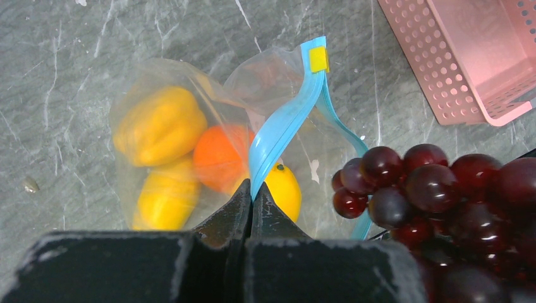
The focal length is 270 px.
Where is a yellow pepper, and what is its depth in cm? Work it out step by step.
Location: (162, 126)
Edge pixels: (121, 152), (198, 106)
Apparent span = sqrt((198 - 121)^2 + (152 - 106)^2) = 90 px
Real span ≈ 8.9 cm
Depth = focal length * real span / apparent span = 270 * 8.9 / 90 = 26.7 cm
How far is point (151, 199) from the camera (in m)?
0.28
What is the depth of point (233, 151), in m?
0.27
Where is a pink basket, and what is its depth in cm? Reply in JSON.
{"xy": [466, 38], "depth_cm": 40.8}
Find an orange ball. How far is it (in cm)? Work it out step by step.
Location: (222, 148)
Edge pixels: (214, 190), (227, 124)
Apparent span = sqrt((227 - 214)^2 + (190 - 124)^2) = 67 px
Real span ≈ 7.1 cm
Depth = focal length * real span / apparent span = 270 * 7.1 / 67 = 28.6 cm
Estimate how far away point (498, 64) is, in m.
0.42
